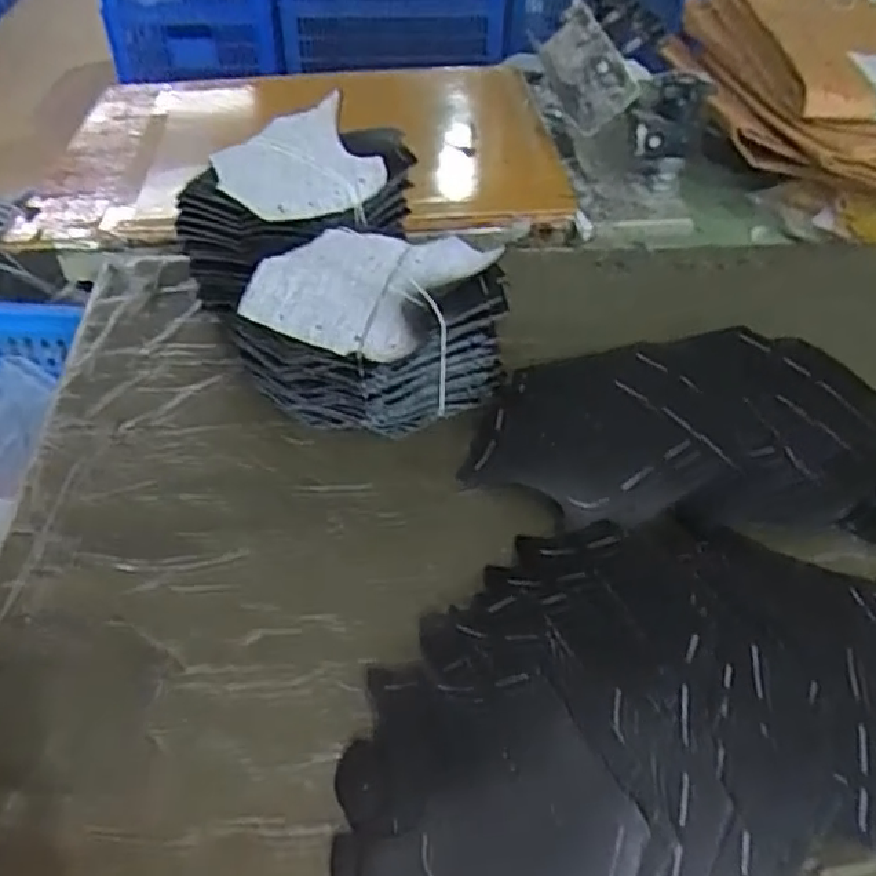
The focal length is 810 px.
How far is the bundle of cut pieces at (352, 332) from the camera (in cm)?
48.9
